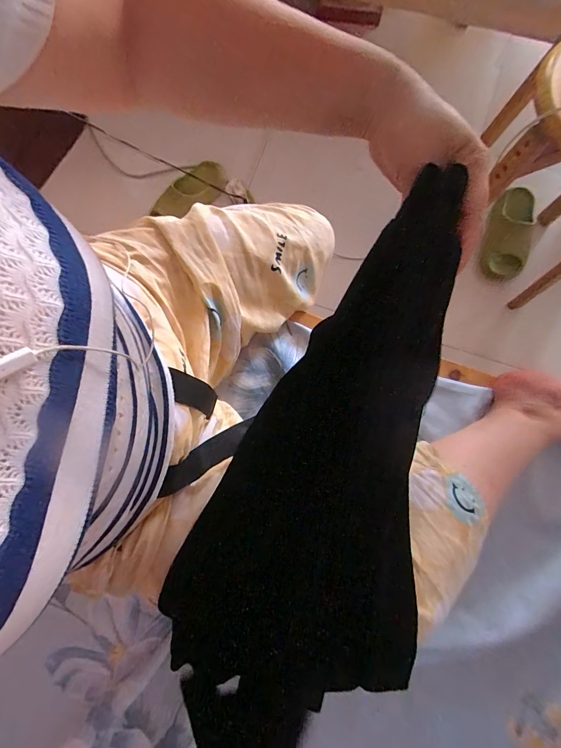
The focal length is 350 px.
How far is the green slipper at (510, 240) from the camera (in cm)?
96.5
